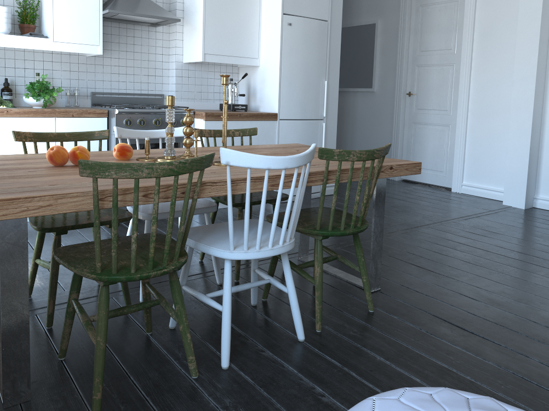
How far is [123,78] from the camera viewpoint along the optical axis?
4.41 m

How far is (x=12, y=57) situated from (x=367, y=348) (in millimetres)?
3565

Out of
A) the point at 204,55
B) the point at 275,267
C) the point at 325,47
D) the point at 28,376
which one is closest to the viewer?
the point at 28,376

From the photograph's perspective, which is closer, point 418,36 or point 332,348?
point 332,348

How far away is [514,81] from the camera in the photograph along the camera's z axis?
15.5ft

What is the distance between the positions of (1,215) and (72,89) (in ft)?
10.3

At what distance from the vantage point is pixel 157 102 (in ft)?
15.2

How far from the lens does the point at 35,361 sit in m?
1.92

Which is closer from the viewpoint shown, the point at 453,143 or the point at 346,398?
the point at 346,398

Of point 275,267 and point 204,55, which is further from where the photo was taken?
point 204,55

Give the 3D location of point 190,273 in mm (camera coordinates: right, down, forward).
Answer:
(-481, 386, 2829)

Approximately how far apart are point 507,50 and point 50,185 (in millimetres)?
4874

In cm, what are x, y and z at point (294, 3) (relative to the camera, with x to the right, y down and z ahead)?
(19, -191, 438)

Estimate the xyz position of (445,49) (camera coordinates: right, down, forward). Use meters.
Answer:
(2.03, -1.85, 5.54)

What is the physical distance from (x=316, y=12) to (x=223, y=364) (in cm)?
368

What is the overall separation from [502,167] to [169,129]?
419 centimetres

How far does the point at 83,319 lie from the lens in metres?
1.75

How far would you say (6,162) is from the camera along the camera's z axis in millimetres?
2032

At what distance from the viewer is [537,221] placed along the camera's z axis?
14.3 feet

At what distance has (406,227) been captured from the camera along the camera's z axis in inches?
157

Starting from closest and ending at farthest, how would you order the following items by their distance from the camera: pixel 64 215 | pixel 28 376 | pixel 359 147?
pixel 28 376 → pixel 64 215 → pixel 359 147

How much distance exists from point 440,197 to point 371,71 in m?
2.11

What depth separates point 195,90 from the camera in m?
4.72
